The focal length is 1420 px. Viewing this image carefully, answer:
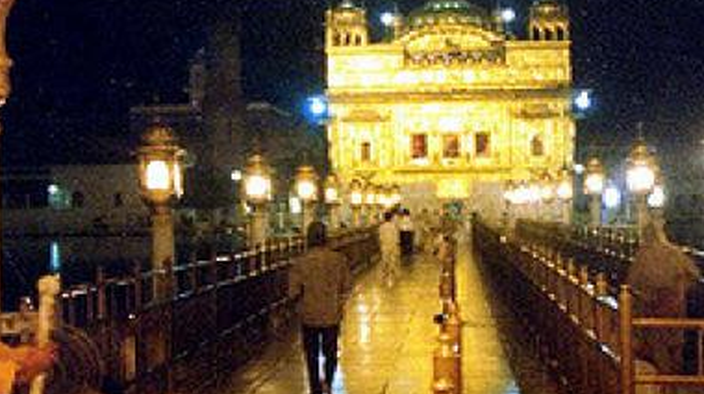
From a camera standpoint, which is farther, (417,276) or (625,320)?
(417,276)

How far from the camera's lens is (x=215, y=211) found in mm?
62709

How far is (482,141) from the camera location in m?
77.9

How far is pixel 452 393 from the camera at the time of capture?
6.09m

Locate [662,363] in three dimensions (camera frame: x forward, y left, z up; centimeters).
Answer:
(1232, -272, -146)

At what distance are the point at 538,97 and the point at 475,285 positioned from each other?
1711 inches

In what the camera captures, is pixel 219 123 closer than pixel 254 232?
No

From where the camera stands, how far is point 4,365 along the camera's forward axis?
632 centimetres

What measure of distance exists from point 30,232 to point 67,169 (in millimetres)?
3279

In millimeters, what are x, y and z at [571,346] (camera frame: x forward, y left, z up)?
(12125, -1887, -1288)

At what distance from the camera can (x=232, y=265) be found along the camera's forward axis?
1996 cm

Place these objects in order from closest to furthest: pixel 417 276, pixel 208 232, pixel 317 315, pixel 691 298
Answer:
pixel 317 315
pixel 691 298
pixel 417 276
pixel 208 232

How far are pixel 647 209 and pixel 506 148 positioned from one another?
55155 mm

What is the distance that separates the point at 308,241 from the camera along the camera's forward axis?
1356cm

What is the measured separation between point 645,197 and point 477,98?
5392 cm

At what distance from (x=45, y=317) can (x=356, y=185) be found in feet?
178

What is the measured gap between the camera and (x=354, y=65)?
7991 centimetres

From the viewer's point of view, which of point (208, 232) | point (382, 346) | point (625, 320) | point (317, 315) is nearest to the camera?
point (625, 320)

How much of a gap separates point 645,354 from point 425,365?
6.05m

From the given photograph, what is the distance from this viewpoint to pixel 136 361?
12.9 metres

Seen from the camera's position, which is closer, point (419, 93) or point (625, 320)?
point (625, 320)

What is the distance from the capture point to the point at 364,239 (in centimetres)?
4178

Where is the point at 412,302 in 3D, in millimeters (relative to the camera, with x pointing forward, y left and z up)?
(28700, -1216, -2132)
